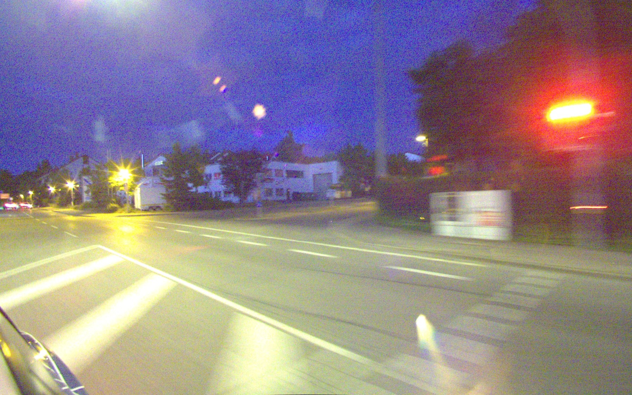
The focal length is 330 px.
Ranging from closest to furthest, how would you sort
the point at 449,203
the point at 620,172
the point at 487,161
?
the point at 620,172, the point at 449,203, the point at 487,161

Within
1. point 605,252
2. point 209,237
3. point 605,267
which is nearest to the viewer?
point 605,267

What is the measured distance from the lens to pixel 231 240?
484 inches

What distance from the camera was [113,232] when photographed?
16.7 m

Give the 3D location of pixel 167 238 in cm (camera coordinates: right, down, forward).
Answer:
(-586, 167, 1341)

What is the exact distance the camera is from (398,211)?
13.9 m

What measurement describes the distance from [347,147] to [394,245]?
4908 centimetres

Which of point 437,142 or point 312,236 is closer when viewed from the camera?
point 312,236

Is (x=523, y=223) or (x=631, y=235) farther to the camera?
(x=523, y=223)

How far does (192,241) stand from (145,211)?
25.2 m

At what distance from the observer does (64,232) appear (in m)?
17.3

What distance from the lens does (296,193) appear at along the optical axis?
192ft

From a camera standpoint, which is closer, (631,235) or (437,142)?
(631,235)

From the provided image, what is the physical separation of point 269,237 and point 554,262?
926 centimetres

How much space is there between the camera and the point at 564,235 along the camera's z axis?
8564mm

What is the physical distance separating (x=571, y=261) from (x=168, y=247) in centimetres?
1078

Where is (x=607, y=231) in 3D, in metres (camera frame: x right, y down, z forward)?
(7.21, 0.83, 7.99)

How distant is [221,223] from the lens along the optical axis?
839 inches

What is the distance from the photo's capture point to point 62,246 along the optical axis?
38.2 feet

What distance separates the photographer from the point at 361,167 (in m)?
56.5

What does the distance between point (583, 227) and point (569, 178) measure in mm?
1264

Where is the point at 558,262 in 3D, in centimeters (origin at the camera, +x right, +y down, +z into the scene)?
(503, 131, 668)

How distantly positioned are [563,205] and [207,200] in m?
30.0
